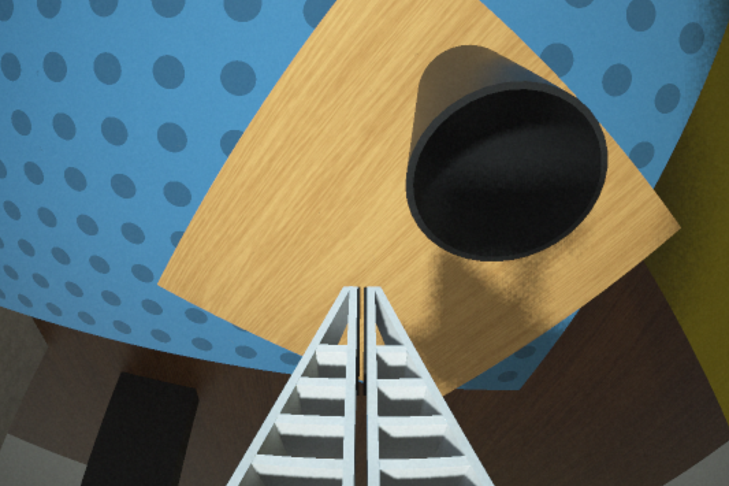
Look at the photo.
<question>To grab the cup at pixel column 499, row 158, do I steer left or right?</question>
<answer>right</answer>
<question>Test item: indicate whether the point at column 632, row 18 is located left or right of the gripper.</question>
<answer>right</answer>
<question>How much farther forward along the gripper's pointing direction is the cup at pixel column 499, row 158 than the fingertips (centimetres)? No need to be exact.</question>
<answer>approx. 12 centimetres</answer>
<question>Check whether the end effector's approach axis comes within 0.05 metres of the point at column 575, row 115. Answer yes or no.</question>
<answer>no</answer>
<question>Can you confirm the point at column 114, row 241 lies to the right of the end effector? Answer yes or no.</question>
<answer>no</answer>
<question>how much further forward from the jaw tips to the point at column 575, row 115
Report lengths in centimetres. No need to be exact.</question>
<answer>approx. 7 centimetres</answer>
